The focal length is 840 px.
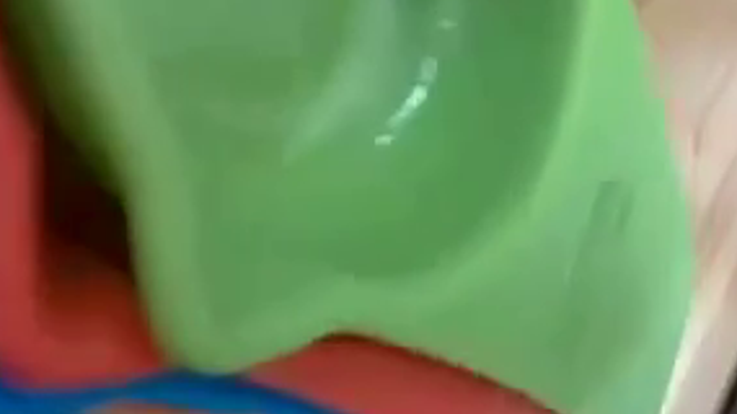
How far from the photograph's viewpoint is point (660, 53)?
0.893 feet

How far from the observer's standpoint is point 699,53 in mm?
296

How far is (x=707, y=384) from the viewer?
13.01 inches

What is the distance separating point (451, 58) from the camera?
0.093m
